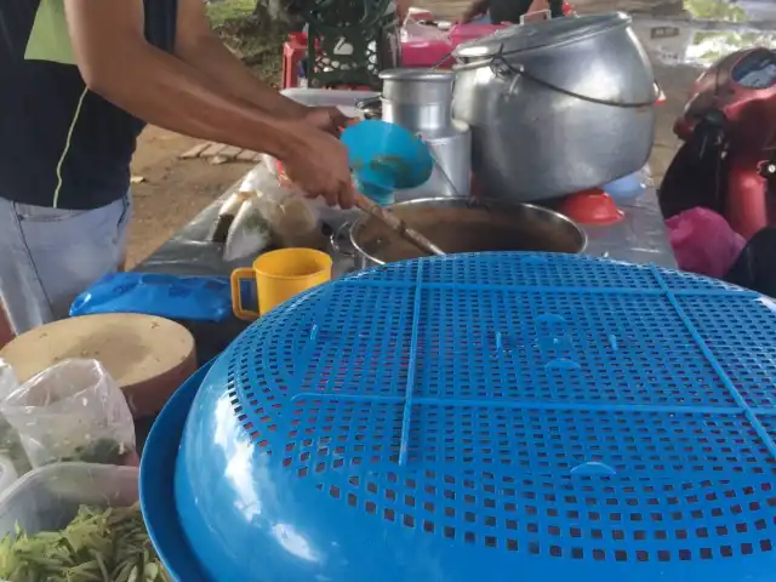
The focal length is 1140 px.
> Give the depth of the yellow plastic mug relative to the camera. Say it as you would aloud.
Five feet.
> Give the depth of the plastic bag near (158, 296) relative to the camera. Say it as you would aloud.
Five feet.
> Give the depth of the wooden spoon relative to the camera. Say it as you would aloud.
Five feet.
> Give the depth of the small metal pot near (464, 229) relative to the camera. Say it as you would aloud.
Six feet.
